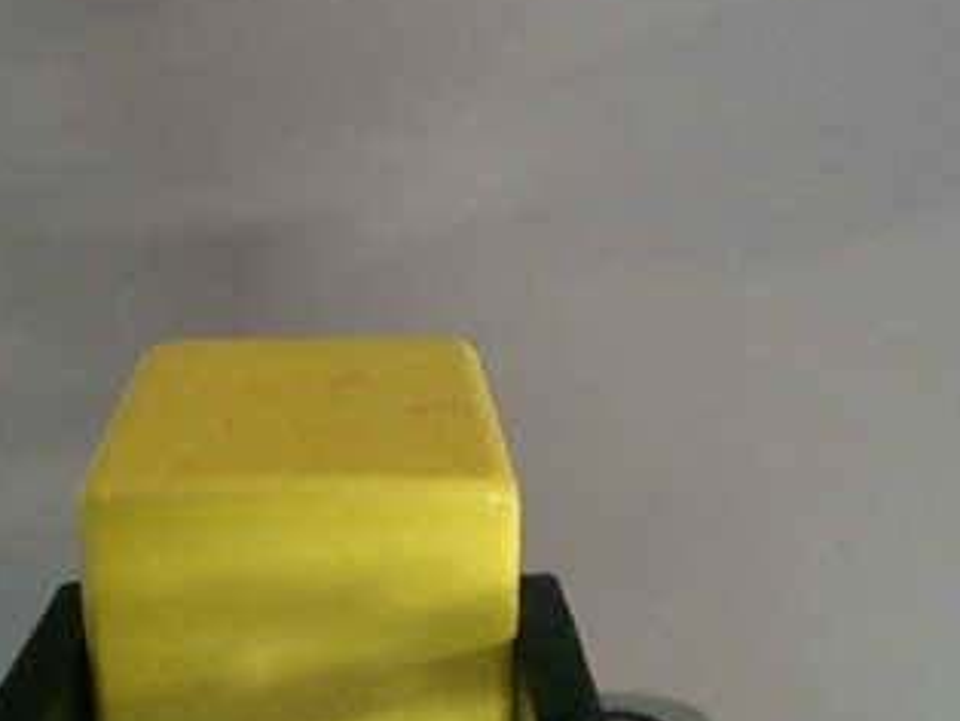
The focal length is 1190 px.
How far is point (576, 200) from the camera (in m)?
0.255
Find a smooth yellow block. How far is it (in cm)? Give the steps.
Position in the image: (301, 511)
Edge pixels: (84, 598), (515, 598)
Size in pixels = 515 - 84 = 431 px
Real size ≈ 4.9 cm
Distance = focal length * real size / size in pixels = 1190 * 4.9 / 431 = 13.5 cm
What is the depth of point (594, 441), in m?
0.281
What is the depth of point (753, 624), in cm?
30.6
